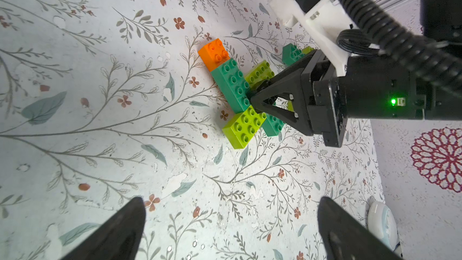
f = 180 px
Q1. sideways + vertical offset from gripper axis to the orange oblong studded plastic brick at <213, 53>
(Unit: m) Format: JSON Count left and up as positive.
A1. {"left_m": 0.027, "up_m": 0.036}

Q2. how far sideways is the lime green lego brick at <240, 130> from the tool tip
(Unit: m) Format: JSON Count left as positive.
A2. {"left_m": -0.007}

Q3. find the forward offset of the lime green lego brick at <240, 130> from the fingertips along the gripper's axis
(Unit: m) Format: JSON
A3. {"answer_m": 0.116}

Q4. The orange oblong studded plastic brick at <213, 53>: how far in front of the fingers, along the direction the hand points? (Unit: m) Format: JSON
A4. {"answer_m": 0.174}

